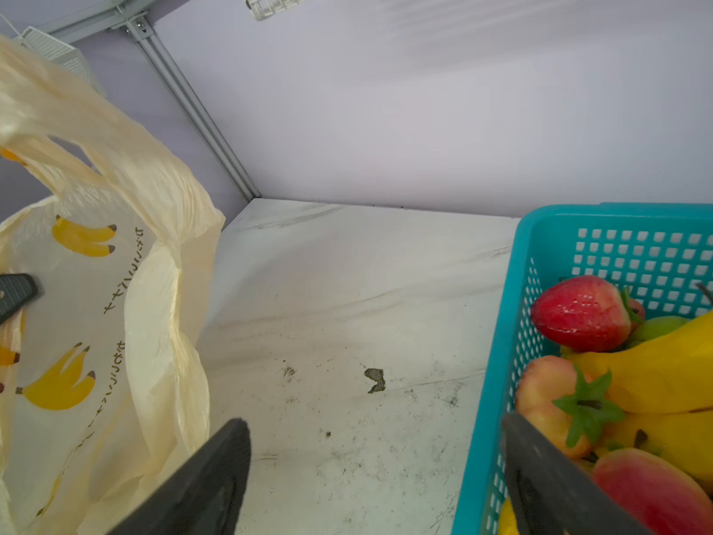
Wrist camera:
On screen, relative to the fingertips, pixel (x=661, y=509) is lower.
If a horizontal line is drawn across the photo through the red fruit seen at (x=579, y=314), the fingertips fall below it.
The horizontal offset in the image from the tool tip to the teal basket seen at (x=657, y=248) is 10 in right.
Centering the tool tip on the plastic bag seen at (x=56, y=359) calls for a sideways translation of 9 in left.
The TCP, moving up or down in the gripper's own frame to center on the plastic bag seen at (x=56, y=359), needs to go 3 in down.
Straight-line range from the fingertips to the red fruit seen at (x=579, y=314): 9 in.
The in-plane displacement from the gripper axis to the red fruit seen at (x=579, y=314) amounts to 7 in right and 2 in down.
